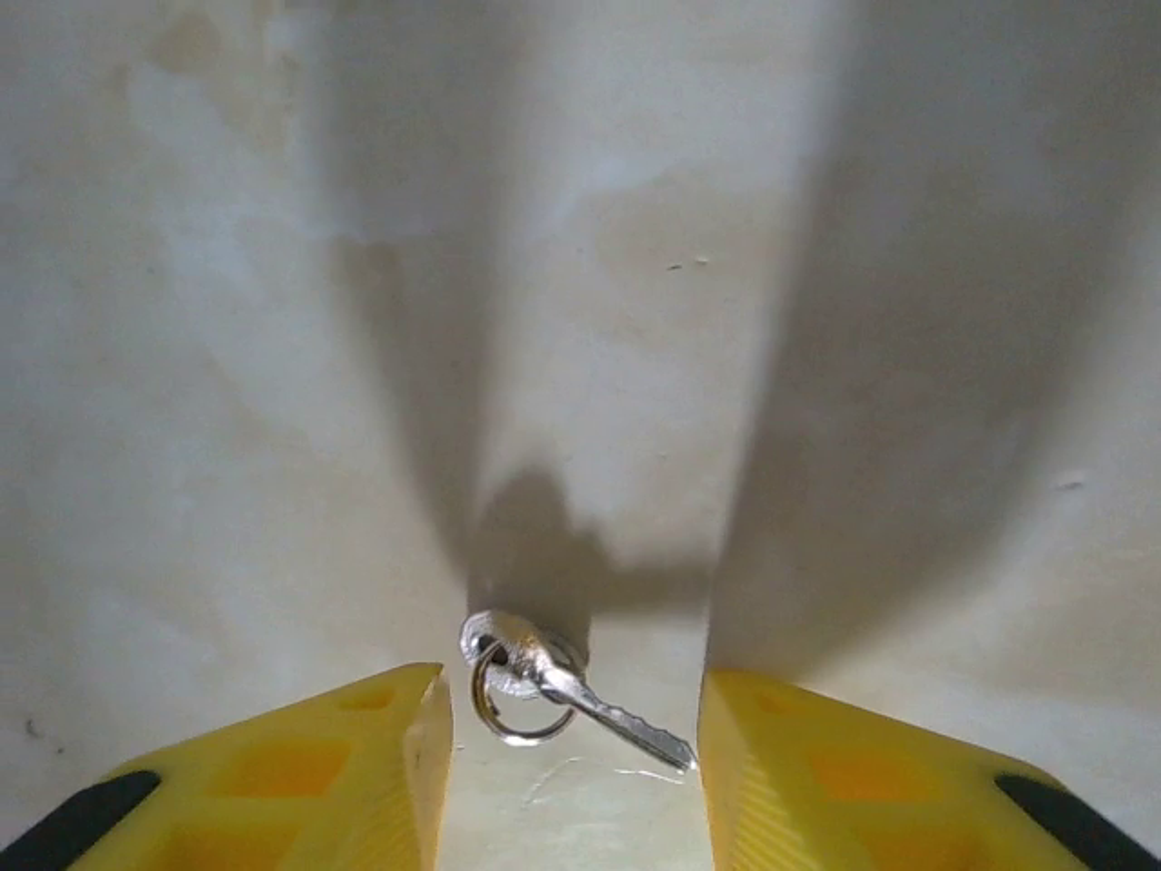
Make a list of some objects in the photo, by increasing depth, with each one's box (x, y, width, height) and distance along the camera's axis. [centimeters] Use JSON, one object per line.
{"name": "silver key", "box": [473, 612, 224, 159], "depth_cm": 9.2}
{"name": "metal key ring", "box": [472, 641, 105, 107], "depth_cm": 9.7}

